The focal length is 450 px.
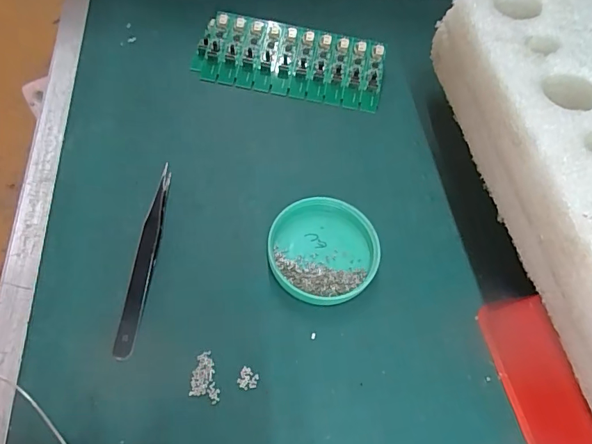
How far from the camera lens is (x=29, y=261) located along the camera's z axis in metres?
0.254

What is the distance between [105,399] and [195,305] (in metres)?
0.064

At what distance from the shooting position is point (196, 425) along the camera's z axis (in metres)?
0.227

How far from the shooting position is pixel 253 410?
0.233 meters

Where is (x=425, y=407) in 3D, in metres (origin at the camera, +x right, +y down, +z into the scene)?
(0.068, 0.097, 0.242)

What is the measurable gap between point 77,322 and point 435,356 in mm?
197

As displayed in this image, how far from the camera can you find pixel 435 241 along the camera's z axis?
11.55 inches

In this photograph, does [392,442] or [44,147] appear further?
[44,147]

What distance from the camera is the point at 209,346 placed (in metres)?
0.244

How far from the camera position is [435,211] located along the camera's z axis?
30.5cm

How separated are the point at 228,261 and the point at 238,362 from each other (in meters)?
0.058

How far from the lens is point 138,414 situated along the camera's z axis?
0.738 ft

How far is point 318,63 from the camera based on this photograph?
1.124 ft

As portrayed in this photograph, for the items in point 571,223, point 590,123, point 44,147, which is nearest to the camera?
point 571,223

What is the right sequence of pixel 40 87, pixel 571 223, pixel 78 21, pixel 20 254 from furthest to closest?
pixel 40 87, pixel 78 21, pixel 20 254, pixel 571 223

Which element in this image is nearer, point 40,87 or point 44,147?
point 44,147

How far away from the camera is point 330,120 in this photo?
0.335 metres

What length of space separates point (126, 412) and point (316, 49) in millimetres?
277

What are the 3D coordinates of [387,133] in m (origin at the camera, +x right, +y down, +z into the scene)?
(0.067, -0.066, 0.332)

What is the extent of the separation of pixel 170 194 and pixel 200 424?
0.453 feet

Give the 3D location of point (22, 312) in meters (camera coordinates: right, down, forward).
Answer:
(-0.148, 0.049, 0.242)

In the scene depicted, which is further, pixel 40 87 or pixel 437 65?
pixel 40 87

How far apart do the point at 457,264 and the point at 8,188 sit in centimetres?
119.9
